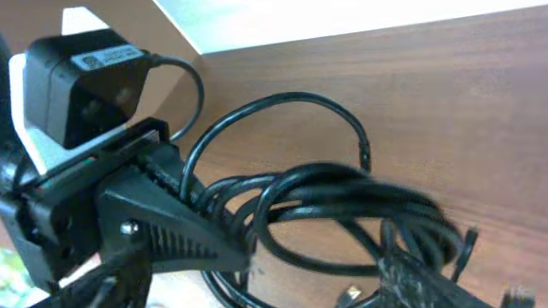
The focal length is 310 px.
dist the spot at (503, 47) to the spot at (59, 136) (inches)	24
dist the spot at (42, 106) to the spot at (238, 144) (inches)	23
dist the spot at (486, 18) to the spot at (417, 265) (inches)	26
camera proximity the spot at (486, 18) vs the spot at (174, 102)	spot at (486, 18)
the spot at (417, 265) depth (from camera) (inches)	3
